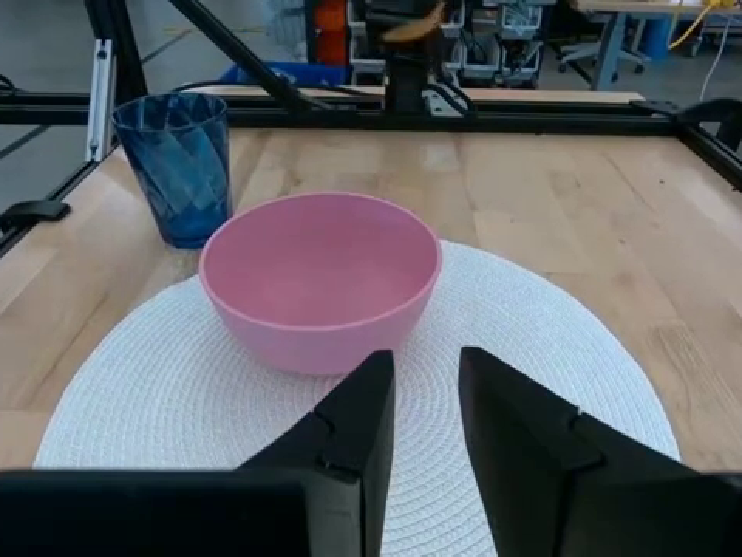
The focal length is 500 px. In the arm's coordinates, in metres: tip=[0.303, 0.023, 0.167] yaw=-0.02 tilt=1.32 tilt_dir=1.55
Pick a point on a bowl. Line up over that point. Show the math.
Bowl: pixel (320, 279)
Going straight down, the gripper lands: below the image
Error right in the image ≈ -0.055 m
Error up in the image ≈ 0.240 m
Image right, in the arm's axes = (cos(yaw), sin(yaw)) = (cos(-0.02), sin(-0.02)) = (1.000, -0.020)
Image up, in the arm's axes = (-sin(yaw), cos(yaw)) = (0.020, 1.000)
Move = error right * image right + error up * image up = -0.055 * (1.000, -0.020) + 0.240 * (0.020, 1.000) = (-0.050, 0.241) m
New position = tip + move = (0.303, 0.023) + (-0.050, 0.241) = (0.253, 0.264) m
Distance to move = sqrt((-0.050)^2 + 0.241^2) = 0.246 m
Lined up already (within 0.02 m)? 0.246 >= 0.02, so no
